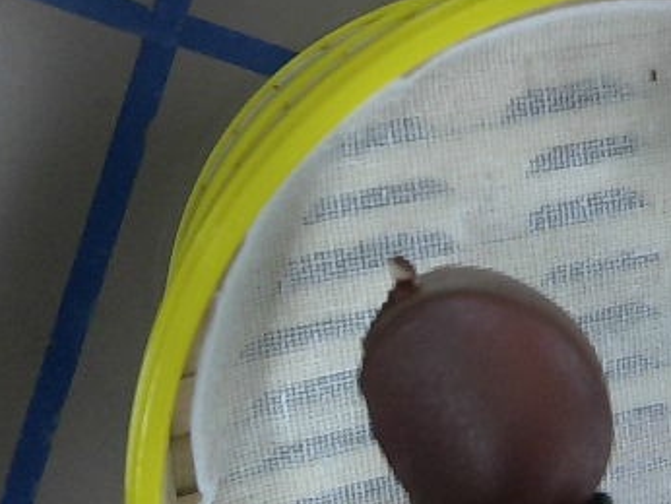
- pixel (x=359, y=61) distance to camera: 17.3 cm.
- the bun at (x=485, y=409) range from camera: 14.0 cm.
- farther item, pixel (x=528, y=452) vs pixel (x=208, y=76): Pixel (x=208, y=76).
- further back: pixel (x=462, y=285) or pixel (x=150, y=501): Pixel (x=150, y=501).
